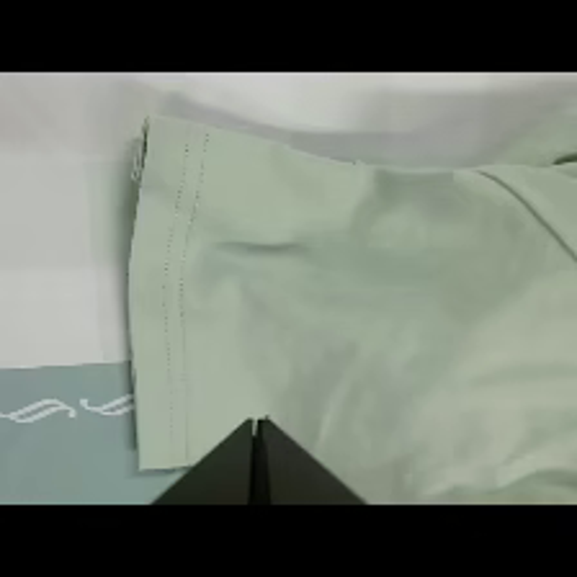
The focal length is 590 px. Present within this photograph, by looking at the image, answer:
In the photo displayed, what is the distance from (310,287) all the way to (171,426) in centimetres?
8.9

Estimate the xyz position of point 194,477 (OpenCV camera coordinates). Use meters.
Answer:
(-0.014, 0.039, 0.144)

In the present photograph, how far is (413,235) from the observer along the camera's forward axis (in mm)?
268

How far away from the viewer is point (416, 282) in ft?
0.89

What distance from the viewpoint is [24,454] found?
0.26 metres

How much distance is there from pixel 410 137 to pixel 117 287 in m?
0.14

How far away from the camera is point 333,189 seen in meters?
0.25

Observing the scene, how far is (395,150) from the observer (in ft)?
0.84

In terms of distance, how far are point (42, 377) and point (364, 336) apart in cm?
14.4

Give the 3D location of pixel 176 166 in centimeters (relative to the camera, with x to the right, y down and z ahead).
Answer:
(-3.0, -6.3, 24.1)

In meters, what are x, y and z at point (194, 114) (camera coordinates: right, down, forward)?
(-0.023, -0.083, 0.238)

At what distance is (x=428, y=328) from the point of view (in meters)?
0.28

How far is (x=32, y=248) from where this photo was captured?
9.48 inches

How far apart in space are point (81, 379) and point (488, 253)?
0.19 metres

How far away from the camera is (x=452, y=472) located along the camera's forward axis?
11.77 inches

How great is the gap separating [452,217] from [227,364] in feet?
0.40

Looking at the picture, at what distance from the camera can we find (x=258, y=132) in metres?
0.24

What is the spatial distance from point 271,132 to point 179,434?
0.14 metres
